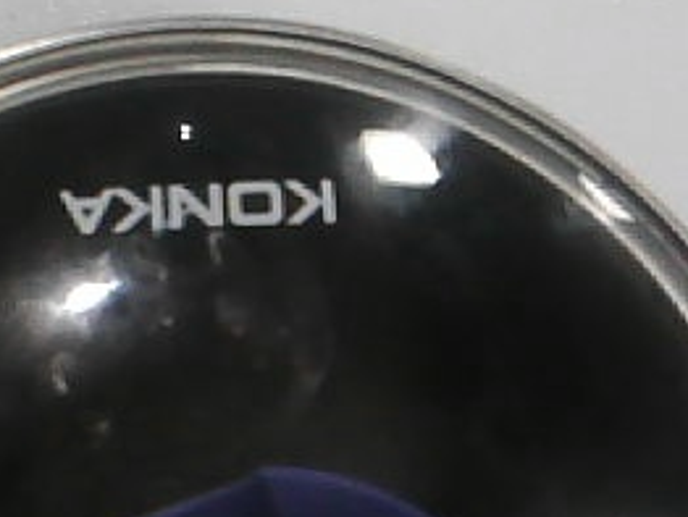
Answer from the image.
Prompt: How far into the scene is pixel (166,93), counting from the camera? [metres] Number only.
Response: 0.16

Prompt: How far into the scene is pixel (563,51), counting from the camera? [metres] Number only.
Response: 0.28

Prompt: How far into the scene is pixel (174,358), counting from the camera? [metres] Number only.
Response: 0.16

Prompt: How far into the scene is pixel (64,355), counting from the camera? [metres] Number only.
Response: 0.16

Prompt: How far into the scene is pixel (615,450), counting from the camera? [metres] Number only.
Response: 0.17

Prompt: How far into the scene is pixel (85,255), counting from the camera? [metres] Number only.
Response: 0.16

